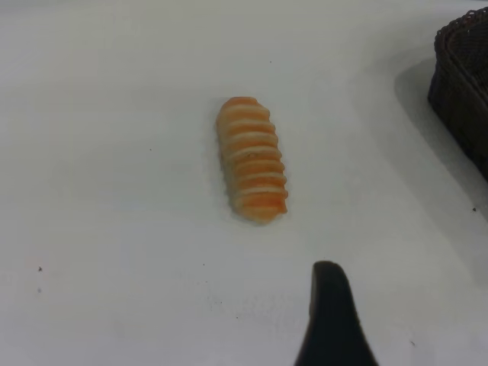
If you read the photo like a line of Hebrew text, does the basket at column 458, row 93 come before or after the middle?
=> before
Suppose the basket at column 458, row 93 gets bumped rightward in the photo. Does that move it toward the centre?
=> no
